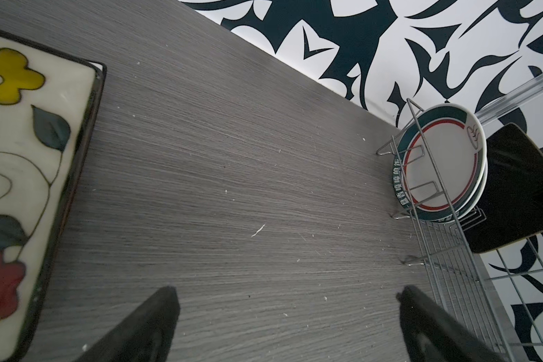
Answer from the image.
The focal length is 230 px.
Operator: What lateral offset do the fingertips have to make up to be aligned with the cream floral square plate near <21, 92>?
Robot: 0.201 metres left to line up with the cream floral square plate near <21, 92>.
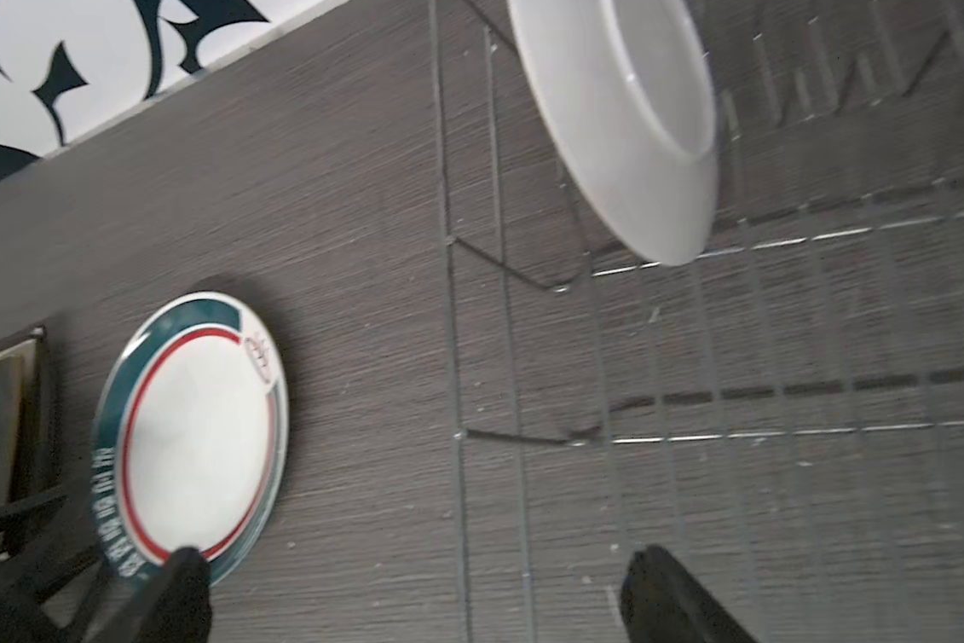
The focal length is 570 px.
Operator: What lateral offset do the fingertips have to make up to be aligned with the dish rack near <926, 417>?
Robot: 0.220 metres right to line up with the dish rack near <926, 417>.
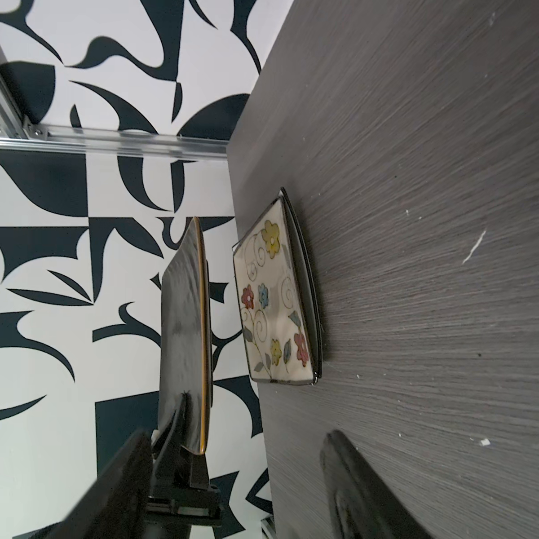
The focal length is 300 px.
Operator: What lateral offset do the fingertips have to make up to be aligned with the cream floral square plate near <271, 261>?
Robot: 0.050 metres right to line up with the cream floral square plate near <271, 261>.
